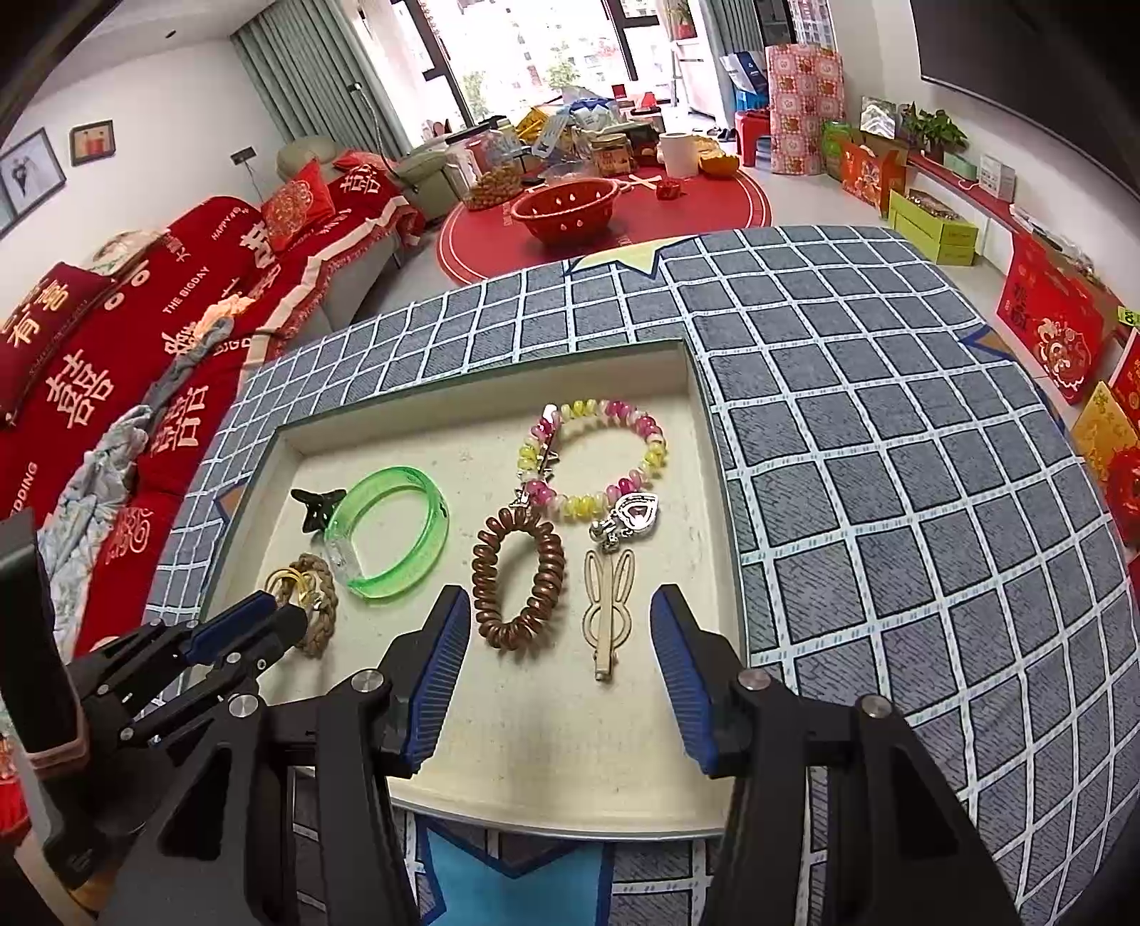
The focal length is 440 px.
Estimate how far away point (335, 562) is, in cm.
21.2
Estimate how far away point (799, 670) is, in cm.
13.9
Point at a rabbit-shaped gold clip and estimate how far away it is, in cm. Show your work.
Position in the image: (607, 625)
Edges: (585, 613), (629, 615)
Size in the image = √((629 − 585)² + (615 − 613)²) = 44 px
Actual size ≈ 1.8 cm
Depth = focal length × actual size / size in the image = 440 × 1.8 / 44 = 18.0 cm
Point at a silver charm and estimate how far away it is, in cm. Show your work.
Position in the image: (635, 512)
Edges: (600, 544), (656, 496)
Size in the image = √((656 − 600)² + (544 − 496)²) = 74 px
Actual size ≈ 3.4 cm
Depth = focal length × actual size / size in the image = 440 × 3.4 / 74 = 20.2 cm
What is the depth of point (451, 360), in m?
0.31
